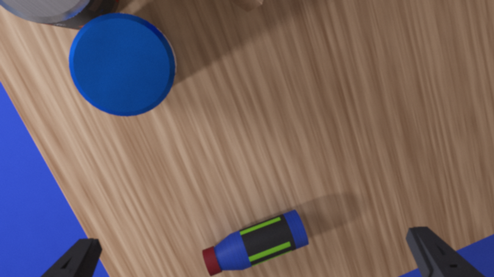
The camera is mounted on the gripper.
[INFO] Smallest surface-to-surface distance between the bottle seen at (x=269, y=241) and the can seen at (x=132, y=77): 169 millimetres
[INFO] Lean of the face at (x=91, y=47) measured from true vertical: 90°
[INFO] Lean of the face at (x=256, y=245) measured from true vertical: 62°
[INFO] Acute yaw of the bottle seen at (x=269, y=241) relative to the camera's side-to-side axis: 18°
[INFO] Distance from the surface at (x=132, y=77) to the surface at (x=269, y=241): 227 millimetres
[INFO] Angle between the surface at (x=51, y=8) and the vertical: 90°
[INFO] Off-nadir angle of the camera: 16°
